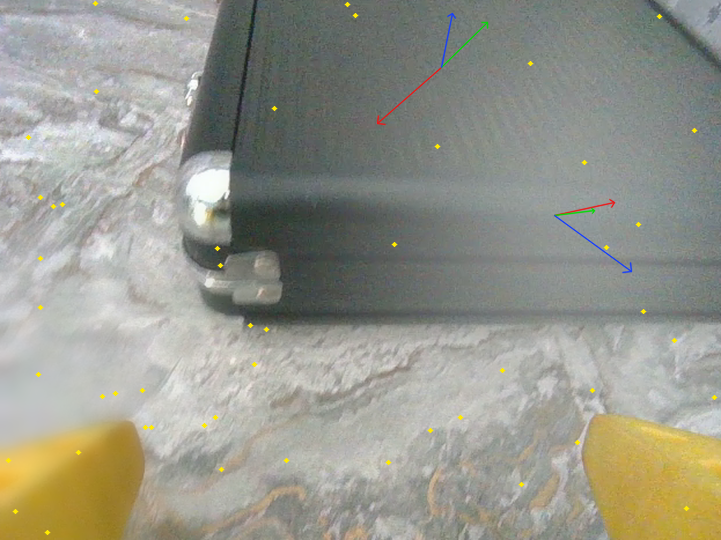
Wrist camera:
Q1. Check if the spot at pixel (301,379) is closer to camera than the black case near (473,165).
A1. No.

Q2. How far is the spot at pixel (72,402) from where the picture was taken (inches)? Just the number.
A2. 5.4

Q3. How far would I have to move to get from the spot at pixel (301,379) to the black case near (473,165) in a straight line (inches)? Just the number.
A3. 3.4

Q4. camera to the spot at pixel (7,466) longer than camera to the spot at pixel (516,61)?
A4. No.

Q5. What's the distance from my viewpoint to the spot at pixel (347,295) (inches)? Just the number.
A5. 5.3

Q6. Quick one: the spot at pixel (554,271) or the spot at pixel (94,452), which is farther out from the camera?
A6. spot at pixel (554,271)

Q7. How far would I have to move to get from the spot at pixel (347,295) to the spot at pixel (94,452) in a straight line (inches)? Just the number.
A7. 2.9

